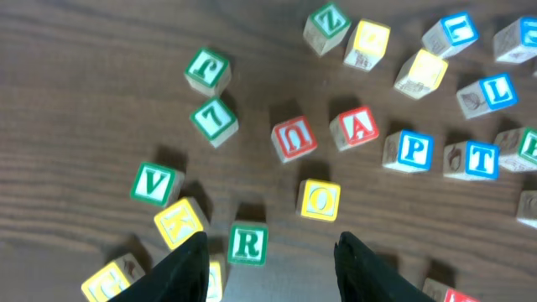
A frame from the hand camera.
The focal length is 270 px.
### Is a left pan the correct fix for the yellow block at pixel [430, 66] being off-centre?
no

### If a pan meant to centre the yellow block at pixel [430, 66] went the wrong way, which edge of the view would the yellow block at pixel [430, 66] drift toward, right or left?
right

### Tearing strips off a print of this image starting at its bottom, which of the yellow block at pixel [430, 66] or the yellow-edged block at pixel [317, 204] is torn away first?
the yellow-edged block

